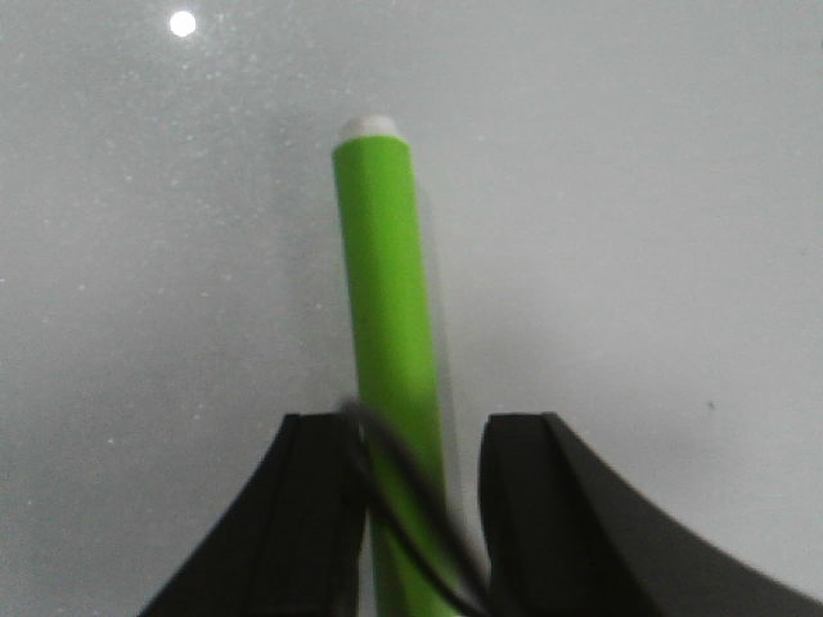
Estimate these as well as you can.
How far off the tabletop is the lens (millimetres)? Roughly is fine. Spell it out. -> one hundred thirty millimetres
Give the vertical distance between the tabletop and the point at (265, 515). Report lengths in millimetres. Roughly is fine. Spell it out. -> forty-five millimetres
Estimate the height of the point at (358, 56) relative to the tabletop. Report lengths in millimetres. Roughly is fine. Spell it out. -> zero millimetres
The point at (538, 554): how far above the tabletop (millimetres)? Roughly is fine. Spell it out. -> fifty millimetres
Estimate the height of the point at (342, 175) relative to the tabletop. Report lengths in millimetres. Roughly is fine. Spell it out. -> nineteen millimetres
